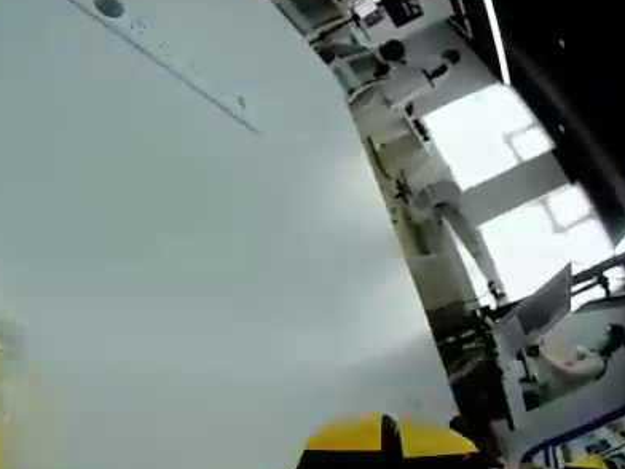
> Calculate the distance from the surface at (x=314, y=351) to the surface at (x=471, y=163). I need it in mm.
The actual distance between the surface at (x=314, y=351) and the surface at (x=471, y=163) is close to 5137 millimetres.
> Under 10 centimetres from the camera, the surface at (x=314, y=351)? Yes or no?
No.
